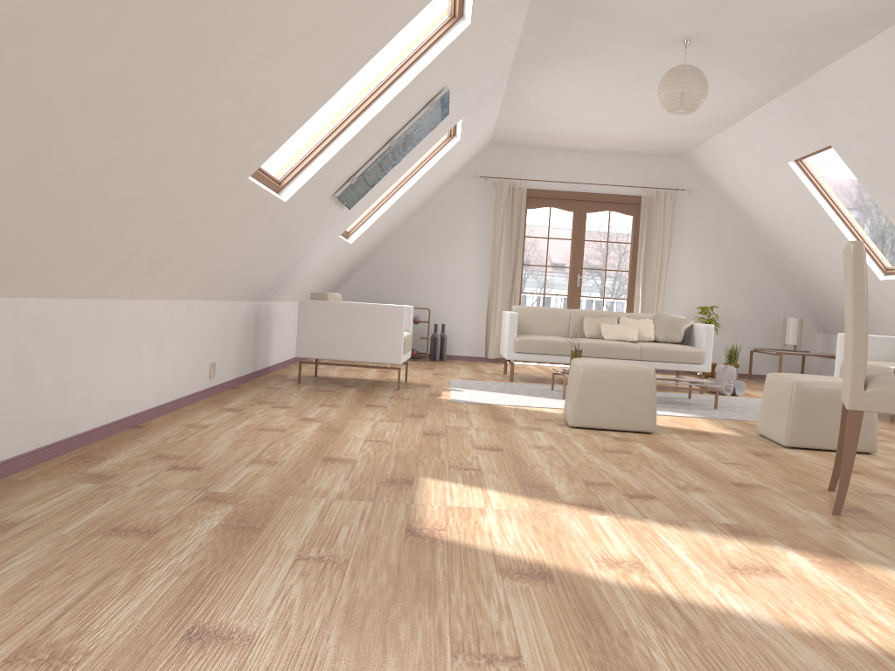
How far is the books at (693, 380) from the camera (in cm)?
615.6
